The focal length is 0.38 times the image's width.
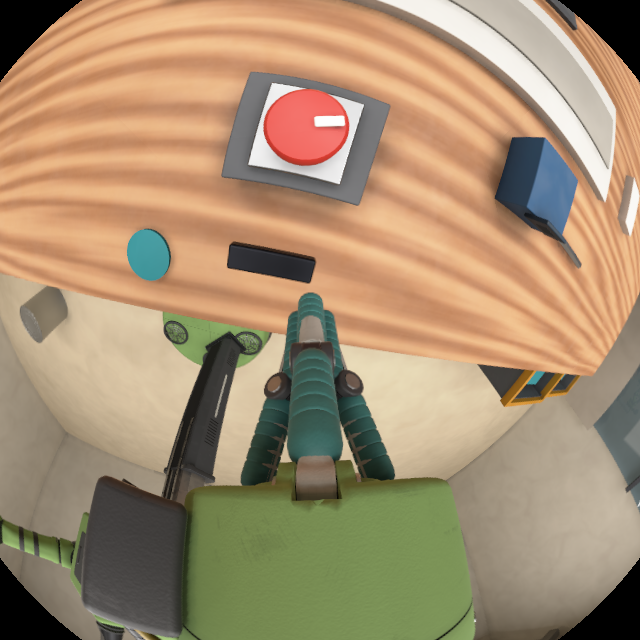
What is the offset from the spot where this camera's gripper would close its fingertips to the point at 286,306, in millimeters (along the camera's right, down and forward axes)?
(-36, -18, 157)

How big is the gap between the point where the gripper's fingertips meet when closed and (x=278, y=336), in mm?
1246

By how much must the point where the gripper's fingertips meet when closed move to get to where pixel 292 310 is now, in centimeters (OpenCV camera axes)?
(-2.9, -1.4, 16.1)

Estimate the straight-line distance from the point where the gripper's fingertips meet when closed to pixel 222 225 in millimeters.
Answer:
173

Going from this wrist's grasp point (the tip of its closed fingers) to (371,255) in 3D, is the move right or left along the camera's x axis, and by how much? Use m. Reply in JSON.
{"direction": "right", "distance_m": 0.063}

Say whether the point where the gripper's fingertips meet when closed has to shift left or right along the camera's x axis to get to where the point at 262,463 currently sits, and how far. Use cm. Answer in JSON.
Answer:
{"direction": "left", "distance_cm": 1.7}

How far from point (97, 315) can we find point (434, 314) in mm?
1891

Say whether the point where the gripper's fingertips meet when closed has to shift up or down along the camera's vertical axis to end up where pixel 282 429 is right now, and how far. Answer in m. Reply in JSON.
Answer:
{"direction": "down", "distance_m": 0.043}

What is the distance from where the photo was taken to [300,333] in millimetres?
105

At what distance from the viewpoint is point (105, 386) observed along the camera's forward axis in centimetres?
152.2

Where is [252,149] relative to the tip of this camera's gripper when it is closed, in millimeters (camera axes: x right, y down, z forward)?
(-47, -133, 14)

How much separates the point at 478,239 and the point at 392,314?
0.519 ft

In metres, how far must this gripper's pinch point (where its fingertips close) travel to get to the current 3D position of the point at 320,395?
0.073

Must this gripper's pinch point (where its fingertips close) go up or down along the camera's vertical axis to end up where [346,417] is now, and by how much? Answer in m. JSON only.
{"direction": "down", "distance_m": 0.039}

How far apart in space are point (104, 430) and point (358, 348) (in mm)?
3289

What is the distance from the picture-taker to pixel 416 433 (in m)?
2.158

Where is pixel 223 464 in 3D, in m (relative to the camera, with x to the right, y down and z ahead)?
(-1.117, 1.672, 2.280)

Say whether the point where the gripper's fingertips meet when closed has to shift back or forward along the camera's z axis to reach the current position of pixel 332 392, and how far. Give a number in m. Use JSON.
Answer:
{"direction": "back", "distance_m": 0.066}

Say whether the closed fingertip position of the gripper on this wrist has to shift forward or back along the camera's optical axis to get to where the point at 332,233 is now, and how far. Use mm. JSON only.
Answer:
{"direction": "forward", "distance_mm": 113}

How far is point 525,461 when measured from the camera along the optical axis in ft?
7.123
